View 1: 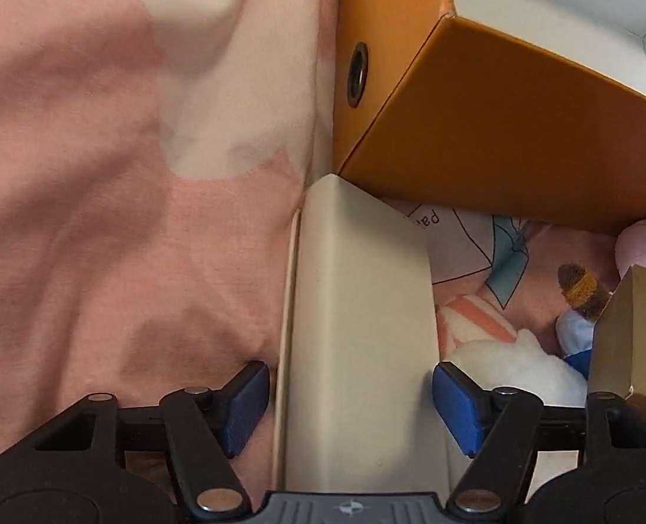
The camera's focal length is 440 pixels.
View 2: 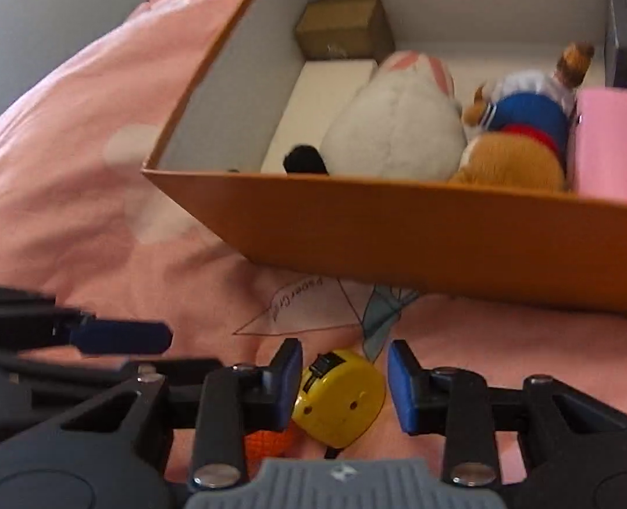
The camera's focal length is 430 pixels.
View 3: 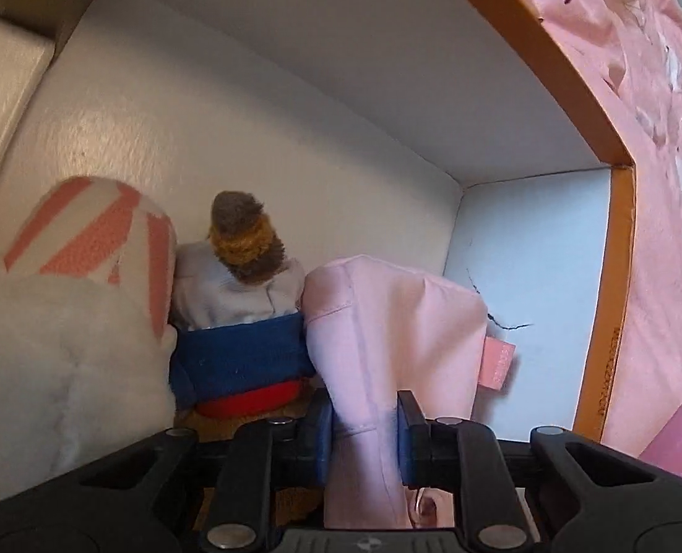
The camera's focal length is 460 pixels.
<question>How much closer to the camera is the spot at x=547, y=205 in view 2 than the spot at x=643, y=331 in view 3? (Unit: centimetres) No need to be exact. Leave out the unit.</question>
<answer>13</answer>
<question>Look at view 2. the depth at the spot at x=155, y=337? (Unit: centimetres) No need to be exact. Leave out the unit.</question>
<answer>21</answer>
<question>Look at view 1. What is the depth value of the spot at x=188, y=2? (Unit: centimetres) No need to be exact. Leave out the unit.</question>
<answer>13</answer>
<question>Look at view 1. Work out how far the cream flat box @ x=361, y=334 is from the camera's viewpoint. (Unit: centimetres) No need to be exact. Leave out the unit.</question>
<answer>15</answer>
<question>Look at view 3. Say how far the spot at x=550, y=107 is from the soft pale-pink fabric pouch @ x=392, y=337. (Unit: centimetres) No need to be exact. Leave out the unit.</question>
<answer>13</answer>
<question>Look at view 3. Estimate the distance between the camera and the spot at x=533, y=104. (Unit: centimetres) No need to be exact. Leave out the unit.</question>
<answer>18</answer>
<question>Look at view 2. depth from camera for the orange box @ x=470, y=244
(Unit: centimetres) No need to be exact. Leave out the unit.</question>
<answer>17</answer>
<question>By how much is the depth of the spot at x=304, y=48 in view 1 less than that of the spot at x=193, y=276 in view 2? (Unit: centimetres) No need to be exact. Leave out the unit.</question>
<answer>9</answer>
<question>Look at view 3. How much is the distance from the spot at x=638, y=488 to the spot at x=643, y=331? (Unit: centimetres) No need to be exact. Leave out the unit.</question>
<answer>25</answer>
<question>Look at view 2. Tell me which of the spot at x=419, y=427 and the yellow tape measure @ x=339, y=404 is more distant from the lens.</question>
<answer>yellow tape measure @ x=339, y=404</answer>
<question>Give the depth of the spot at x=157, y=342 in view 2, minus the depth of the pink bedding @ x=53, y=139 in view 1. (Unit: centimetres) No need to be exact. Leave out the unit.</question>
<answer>12</answer>
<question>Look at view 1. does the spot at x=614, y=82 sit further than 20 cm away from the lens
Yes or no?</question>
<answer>no</answer>
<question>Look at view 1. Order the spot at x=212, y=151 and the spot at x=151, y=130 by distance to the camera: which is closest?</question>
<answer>spot at x=151, y=130</answer>
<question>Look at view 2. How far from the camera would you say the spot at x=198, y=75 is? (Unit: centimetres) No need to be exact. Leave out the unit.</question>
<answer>23</answer>
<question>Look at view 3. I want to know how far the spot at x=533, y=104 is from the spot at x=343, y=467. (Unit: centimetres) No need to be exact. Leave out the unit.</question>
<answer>17</answer>
